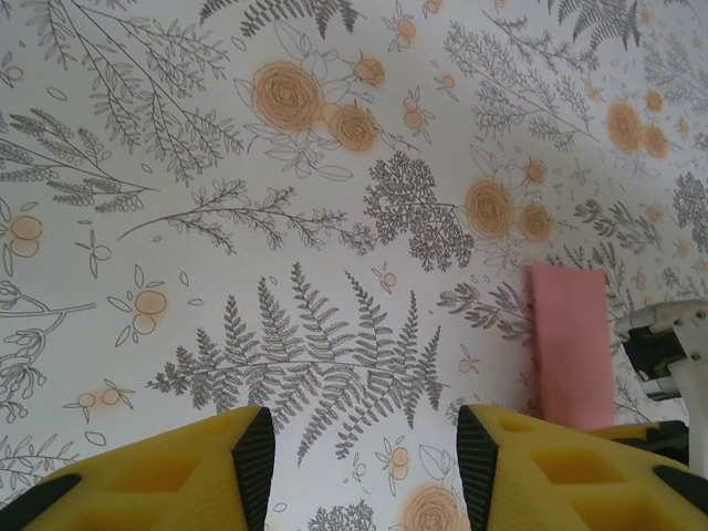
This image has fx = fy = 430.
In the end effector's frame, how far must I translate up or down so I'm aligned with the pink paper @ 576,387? Down 13.4cm.
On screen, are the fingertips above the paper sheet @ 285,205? No.
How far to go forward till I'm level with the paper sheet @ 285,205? 15.1cm.
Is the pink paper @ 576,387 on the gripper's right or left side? Right.
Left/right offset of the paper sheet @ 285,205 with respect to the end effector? Left 4.1cm.
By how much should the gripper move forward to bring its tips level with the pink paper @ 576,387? 16.2cm.
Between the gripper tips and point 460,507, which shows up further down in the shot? Point 460,507.
